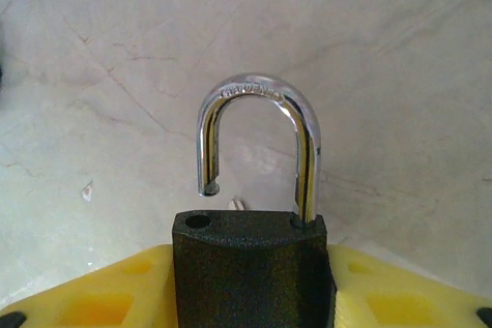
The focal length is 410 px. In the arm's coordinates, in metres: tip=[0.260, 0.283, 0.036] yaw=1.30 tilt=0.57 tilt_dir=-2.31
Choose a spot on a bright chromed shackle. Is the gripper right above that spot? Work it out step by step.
Bright chromed shackle: pixel (258, 129)
Where the gripper would land: (249, 268)
Gap right in the image ≈ -0.010 m, after correcting for the viewing angle (in raw pixels, the point is right of the landing spot)
Gap up in the image ≈ 0.026 m
Image right, in the arm's axes = (cos(yaw), sin(yaw)) = (cos(1.30), sin(1.30)) = (0.267, 0.964)
Image up, in the arm's axes = (-sin(yaw), cos(yaw)) = (-0.964, 0.267)
Move = gap right × image right + gap up × image up = -0.010 × (0.267, 0.964) + 0.026 × (-0.964, 0.267) = (-0.028, -0.003) m
New position = tip + move = (0.260, 0.283) + (-0.028, -0.003) = (0.232, 0.280) m
Distance to move = √((-0.028)² + (-0.003)²) = 0.028 m
Lined up (within 0.02 m)? 0.028 ≥ 0.02, so no
